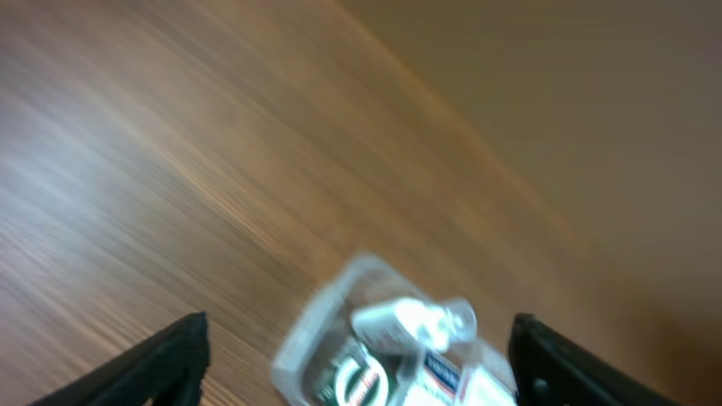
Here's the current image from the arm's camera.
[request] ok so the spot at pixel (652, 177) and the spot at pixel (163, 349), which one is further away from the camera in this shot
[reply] the spot at pixel (652, 177)
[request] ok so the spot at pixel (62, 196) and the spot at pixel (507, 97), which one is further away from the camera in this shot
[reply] the spot at pixel (507, 97)
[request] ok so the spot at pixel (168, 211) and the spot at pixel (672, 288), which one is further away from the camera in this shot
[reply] the spot at pixel (672, 288)
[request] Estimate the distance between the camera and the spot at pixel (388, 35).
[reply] 55.4 centimetres
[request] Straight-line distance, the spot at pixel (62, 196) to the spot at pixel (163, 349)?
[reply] 32.6 centimetres
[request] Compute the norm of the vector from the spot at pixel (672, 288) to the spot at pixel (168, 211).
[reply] 78.3 centimetres
